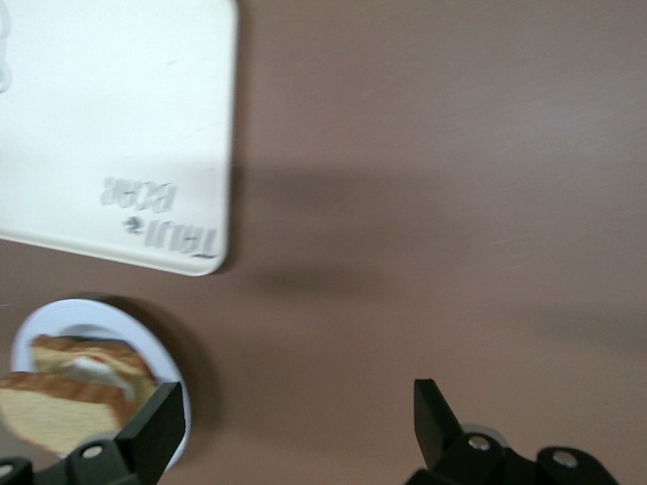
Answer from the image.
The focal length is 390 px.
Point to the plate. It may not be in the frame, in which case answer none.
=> column 61, row 312
